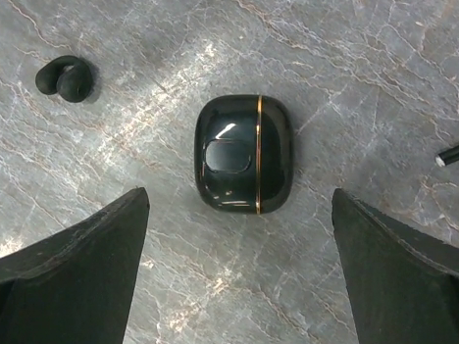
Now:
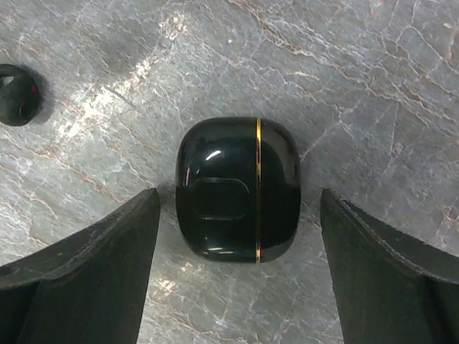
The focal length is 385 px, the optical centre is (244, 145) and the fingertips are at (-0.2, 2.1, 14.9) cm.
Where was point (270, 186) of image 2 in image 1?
[268, 148]
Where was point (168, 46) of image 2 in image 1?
[192, 42]
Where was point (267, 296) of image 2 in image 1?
[268, 251]
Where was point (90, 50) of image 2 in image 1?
[132, 45]
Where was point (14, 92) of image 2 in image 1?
[74, 75]
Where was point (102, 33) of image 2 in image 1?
[142, 32]
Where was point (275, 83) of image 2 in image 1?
[276, 71]
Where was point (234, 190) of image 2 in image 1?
[239, 149]
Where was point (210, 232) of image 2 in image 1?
[219, 184]
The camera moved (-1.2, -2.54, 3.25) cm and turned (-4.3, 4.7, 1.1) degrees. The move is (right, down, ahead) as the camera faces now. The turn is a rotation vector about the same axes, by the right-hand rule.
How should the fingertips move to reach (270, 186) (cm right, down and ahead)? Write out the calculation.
In image 1: (268, 148)
Lens distortion: small
Corrected for the turn = (268, 148) rotated by (4.3, -4.7, -1.1) degrees = (236, 119)
Disparity in y = 119 - 186 = -67 px
Pixels from centre = 119 - 145 = -26 px
Depth = (focal length * move down - pixels from centre * move ahead) / disparity = (385 * (-2.54) - (-26) * 3.25) / (-67) = (-977.9 - (-84.5)) / (-67) = -893.4 / (-67) = 13.3 cm
Right of the camera = (x - centre x) * depth / focal length = (270 - 244) * 13.3 / 385 = 0.9 cm
Down from the camera = (y - centre y) * depth / focal length = (186 - 145) * 13.3 / 385 = 1.4 cm
From the fingertips = (right, down, depth) - fingertips = (0.9, 1.4, 13.3) - (-0.2, 2.1, 14.9) = (1.1, -0.7, -1.6) cm
Between the fingers? maybe
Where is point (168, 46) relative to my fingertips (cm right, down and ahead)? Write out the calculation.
In image 1: (192, 42)
Lens distortion: small
Corrected for the turn = (192, 42) rotated by (4.3, -4.7, -1.1) degrees = (155, 10)
Disparity in y = 10 - 46 = -36 px
Pixels from centre = 10 - 145 = -135 px
Depth = (focal length * move down - pixels from centre * move ahead) / disparity = (385 * (-2.54) - (-135) * 3.25) / (-36) = (-977.9 - (-438.75)) / (-36) = -539.15 / (-36) = 15.0 cm
Right of the camera = (x - centre x) * depth / focal length = (168 - 244) * 15.0 / 385 = -3.0 cm
Down from the camera = (y - centre y) * depth / focal length = (46 - 145) * 15.0 / 385 = -3.9 cm
From the fingertips = (right, down, depth) - fingertips = (-3.0, -3.9, 15.0) - (-0.2, 2.1, 14.9) = (-2.8, -6.0, 0.1) cm
Between the fingers? no
